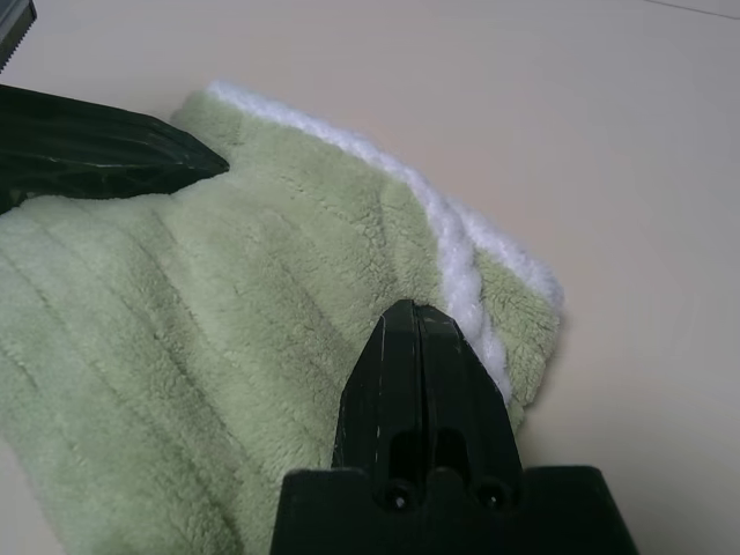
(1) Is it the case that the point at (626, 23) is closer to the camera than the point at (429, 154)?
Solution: no
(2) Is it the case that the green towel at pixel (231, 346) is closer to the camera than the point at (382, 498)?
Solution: no
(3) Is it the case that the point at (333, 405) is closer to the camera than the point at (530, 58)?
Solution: yes
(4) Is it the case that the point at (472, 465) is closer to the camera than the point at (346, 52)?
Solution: yes
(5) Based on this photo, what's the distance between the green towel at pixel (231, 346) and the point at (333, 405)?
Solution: Estimated: 0.039 meters.
